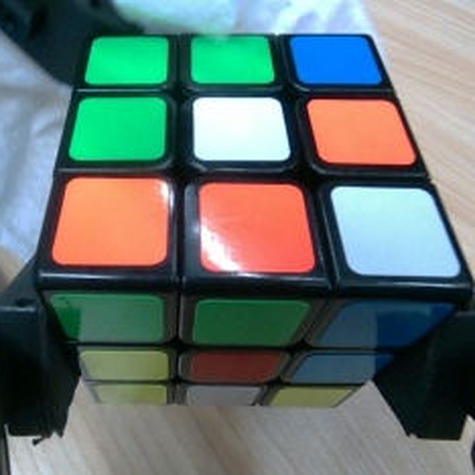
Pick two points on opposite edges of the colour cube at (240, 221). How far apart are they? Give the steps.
Real size ≈ 4.8 cm
Edge pixels: (45, 221), (447, 221)
Size in the image = 447 − 45 = 402 px
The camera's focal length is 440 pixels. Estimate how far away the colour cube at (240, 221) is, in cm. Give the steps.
Distance = focal length × real size / size in the image = 440 × 4.8 / 402 = 5.3 cm
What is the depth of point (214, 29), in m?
0.07
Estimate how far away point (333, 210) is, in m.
0.05
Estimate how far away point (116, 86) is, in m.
0.07
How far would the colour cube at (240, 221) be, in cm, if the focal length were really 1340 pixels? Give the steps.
Distance = focal length × real size / size in the image = 1340 × 4.8 / 402 = 16.0 cm
